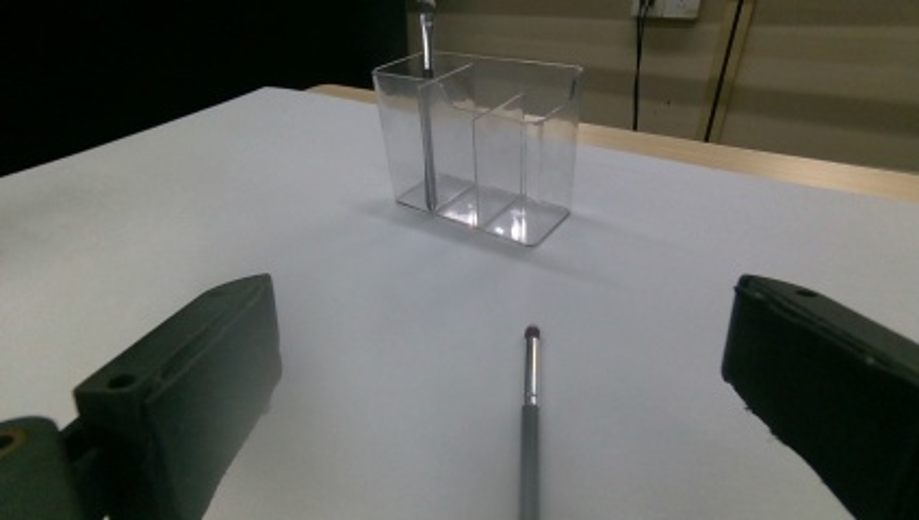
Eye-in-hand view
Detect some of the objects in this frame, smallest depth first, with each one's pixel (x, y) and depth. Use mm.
- makeup brush: [529, 475]; 183 mm
- clear plastic organizer: [482, 144]; 284 mm
- makeup brush: [428, 31]; 341 mm

